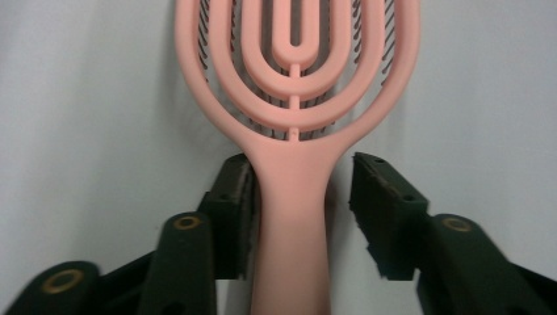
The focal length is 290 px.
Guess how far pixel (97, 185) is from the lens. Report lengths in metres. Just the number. 0.108
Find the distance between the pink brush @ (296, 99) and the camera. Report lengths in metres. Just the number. 0.080
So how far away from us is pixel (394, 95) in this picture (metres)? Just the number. 0.078
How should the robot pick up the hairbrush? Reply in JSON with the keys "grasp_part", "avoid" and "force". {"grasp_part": "handle", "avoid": "bristles and slotted head", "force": "gentle but firm"}
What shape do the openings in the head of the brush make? They form nested U-shaped curves, one inside another.
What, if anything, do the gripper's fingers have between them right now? A pink hairbrush's handle
